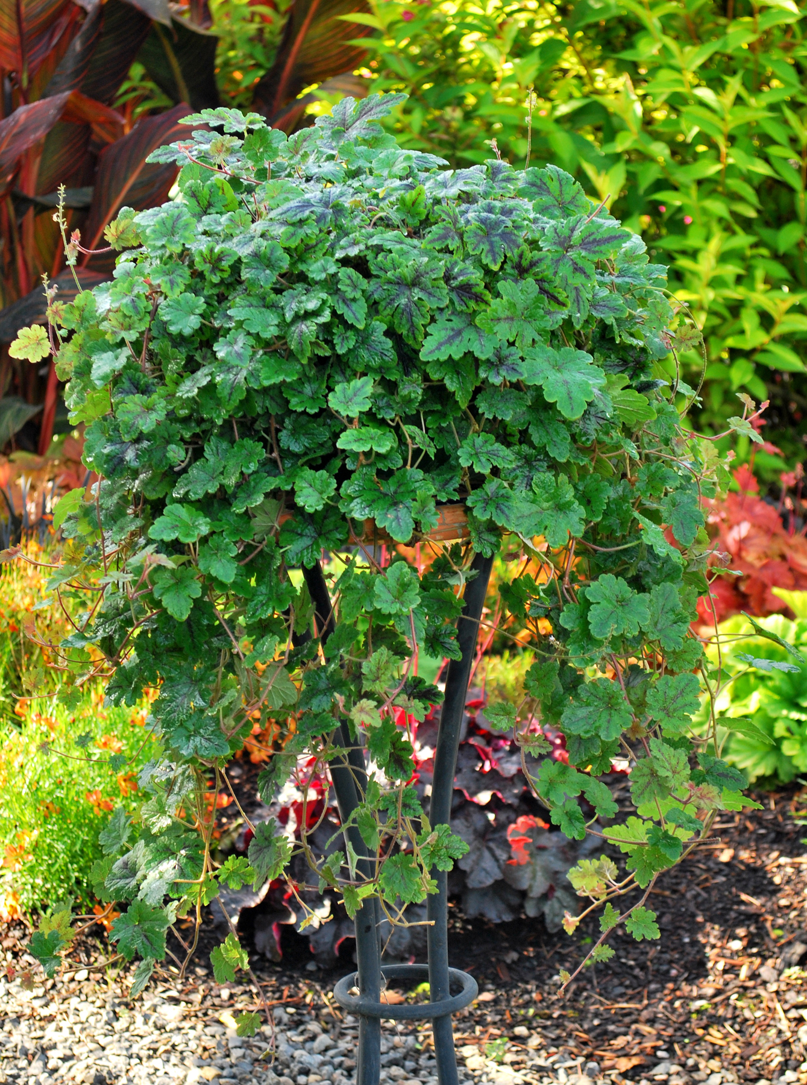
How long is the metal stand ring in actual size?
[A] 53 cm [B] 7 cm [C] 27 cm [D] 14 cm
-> D
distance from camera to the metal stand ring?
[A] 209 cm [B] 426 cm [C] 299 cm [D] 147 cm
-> D
